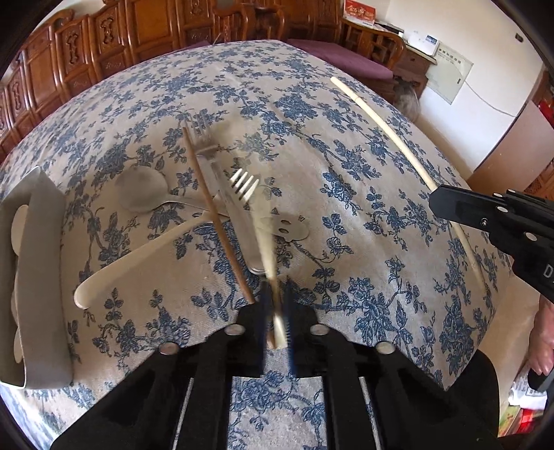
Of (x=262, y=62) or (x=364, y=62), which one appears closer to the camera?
(x=262, y=62)

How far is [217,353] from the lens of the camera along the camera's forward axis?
6.6 cm

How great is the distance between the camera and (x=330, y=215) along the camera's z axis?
16.4 centimetres

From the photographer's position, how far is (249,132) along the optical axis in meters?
0.202

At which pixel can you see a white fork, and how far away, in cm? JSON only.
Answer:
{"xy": [263, 239], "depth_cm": 14.4}

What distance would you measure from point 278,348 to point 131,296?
106 mm

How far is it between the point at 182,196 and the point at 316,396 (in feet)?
0.565

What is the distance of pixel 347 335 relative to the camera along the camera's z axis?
12.3cm

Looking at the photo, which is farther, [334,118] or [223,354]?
[334,118]

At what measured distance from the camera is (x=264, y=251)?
0.454ft

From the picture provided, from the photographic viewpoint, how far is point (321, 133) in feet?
0.696

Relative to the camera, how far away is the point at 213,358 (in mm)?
63

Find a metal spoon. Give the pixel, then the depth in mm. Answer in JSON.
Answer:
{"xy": [140, 190], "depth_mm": 152}

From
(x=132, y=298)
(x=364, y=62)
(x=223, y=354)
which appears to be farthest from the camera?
(x=364, y=62)

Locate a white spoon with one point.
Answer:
(127, 260)

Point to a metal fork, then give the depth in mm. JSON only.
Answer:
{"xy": [204, 145], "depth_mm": 188}

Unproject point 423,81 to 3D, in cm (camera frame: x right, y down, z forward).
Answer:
(109.7, -114.5, 97.5)

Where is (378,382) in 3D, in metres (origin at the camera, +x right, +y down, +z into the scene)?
(0.035, 0.050, 0.053)

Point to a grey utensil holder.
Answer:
(38,277)

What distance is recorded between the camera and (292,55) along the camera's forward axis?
36.3 centimetres

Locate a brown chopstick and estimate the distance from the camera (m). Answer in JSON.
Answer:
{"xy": [218, 222], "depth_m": 0.149}

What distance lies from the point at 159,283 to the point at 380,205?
189 mm

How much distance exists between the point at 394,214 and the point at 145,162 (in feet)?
0.795
